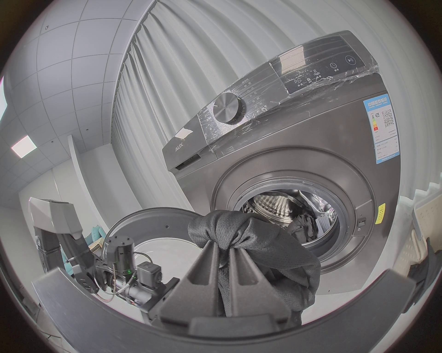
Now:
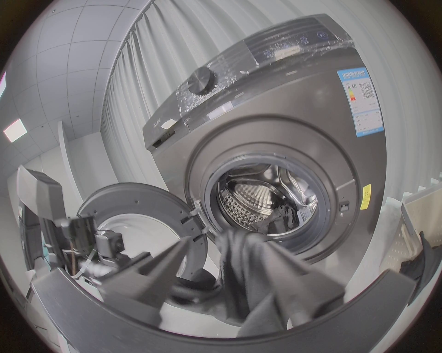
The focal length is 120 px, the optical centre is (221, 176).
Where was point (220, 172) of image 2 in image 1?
[248, 196]
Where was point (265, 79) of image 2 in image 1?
[294, 110]
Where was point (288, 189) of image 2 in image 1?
[307, 199]
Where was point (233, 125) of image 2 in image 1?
[262, 154]
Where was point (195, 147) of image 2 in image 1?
[222, 172]
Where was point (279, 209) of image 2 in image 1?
[299, 219]
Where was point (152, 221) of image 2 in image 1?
[183, 242]
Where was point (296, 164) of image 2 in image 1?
[321, 189]
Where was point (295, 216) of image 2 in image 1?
[314, 224]
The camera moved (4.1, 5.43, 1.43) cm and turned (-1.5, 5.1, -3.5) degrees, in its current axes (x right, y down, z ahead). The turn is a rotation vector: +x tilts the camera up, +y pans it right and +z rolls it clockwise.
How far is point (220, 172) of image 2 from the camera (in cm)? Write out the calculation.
Same point in image 1: (248, 196)
Lens distortion: small
Without the rotation = (248, 196) rotated by (1.5, -5.1, 3.5) degrees = (236, 194)
Shift in y = 194 - 172 = 22 px
Pixels from centre = 194 - 176 = 18 px
Depth = (focal length · move down - pixels from centre · move ahead) / shift = (120 · 5.43 - 18 · 1.43) / 22 = (651.6 - 25.74) / 22 = 625.86 / 22 = 28.4 cm
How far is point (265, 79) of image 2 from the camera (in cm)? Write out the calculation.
Same point in image 1: (294, 110)
Lens distortion: too large to triangulate
Depth ≈ 15.7 cm
